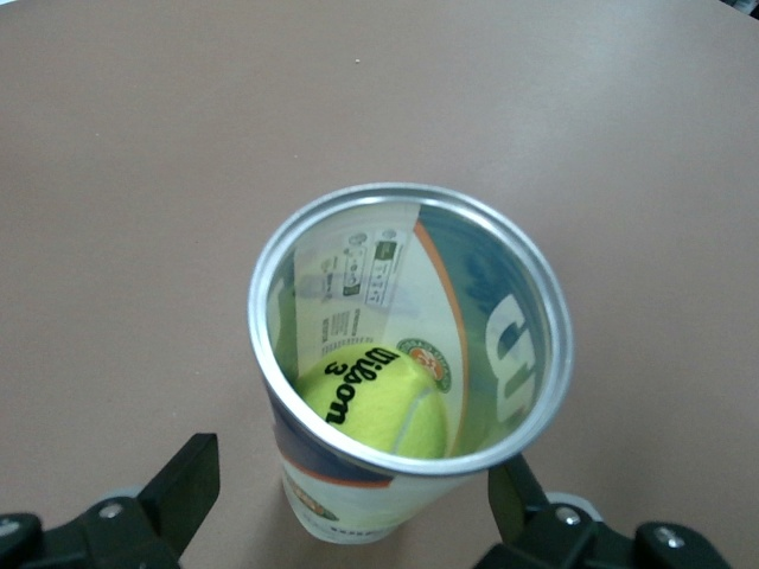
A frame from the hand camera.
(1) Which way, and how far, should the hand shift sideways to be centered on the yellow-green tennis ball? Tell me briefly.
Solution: Around 8 millimetres to the right.
